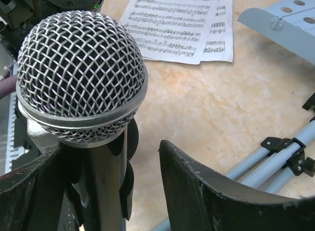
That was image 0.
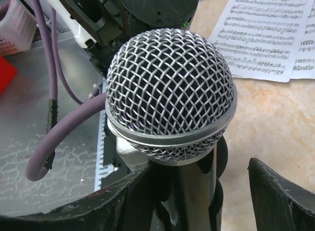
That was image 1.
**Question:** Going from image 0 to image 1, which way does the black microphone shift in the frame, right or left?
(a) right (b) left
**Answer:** (a)

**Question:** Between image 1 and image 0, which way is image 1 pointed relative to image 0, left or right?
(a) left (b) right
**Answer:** (a)

